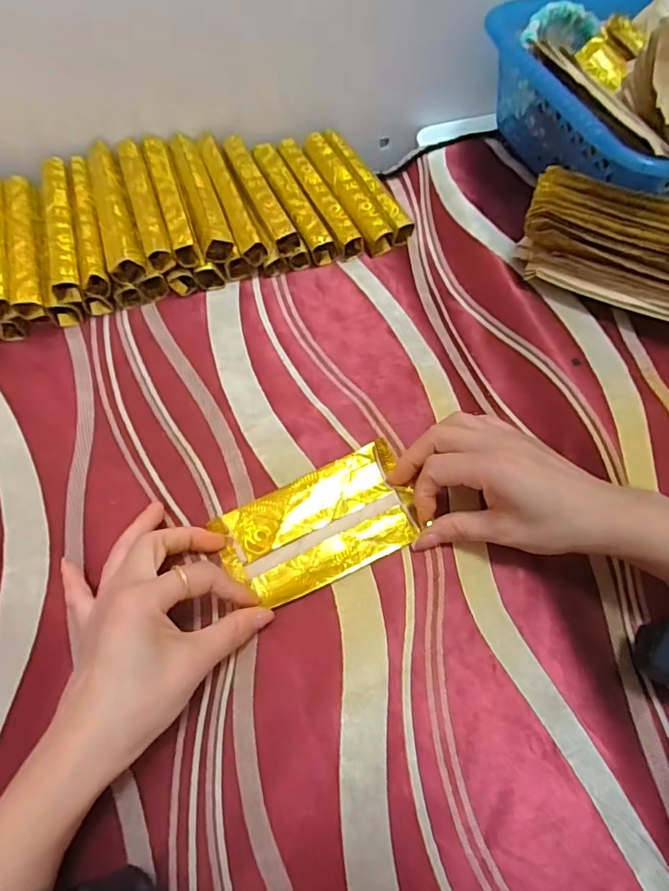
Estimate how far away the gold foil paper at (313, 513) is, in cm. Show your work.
Edges: (230, 575), (409, 489)
True size ≈ 12.7 cm
Size in the image = √((409 − 230)² + (575 − 489)²) = 199 px
Focal length ≈ 520 px
Distance = focal length × true size / size in the image = 520 × 12.7 / 199 = 33.2 cm
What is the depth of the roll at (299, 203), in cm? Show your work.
Edges: (259, 143), (330, 261)
True size ≈ 11.7 cm
Size in the image = √((330 − 259)² + (261 − 143)²) = 138 px
Distance = focal length × true size / size in the image = 520 × 11.7 / 138 = 44.1 cm
